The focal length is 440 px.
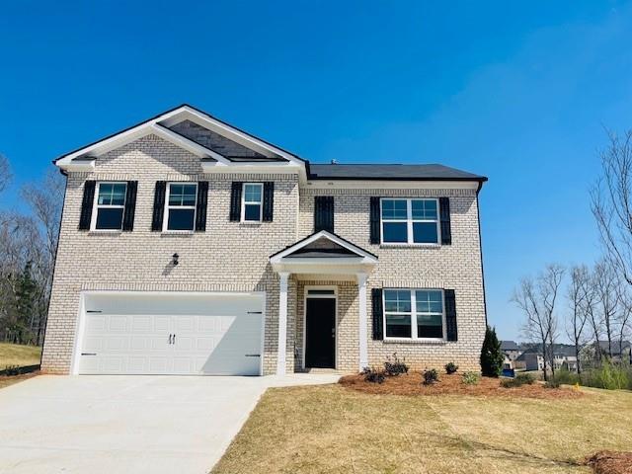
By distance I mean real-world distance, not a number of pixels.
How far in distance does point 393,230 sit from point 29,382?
37.9 ft

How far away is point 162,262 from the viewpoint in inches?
542

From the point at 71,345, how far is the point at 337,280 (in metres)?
8.31

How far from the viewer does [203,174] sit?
47.6 feet

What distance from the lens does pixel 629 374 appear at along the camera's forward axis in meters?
14.1

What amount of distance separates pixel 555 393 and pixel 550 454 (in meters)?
5.20

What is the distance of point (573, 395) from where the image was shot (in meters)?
10.3

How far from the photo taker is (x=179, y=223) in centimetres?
1426

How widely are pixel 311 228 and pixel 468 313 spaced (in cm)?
594

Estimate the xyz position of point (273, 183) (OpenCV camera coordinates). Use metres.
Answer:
(-1.40, -1.76, 14.42)

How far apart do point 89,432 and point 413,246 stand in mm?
10996

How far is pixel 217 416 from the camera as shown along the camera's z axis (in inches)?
309

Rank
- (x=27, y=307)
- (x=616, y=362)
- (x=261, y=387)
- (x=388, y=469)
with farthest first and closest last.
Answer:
(x=27, y=307)
(x=616, y=362)
(x=261, y=387)
(x=388, y=469)

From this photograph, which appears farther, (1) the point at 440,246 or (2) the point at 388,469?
(1) the point at 440,246

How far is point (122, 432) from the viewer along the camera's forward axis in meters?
6.85

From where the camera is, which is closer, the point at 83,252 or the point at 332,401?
the point at 332,401

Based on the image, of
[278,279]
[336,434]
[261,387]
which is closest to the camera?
[336,434]

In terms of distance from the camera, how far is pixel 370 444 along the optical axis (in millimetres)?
6066

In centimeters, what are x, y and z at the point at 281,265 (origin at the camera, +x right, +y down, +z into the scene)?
(-100, 83, 1296)

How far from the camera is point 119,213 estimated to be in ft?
46.9

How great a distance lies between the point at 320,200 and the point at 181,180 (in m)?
4.75

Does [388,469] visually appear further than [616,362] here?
No

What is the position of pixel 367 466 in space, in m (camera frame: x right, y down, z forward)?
(0.62, 2.73, 5.24)
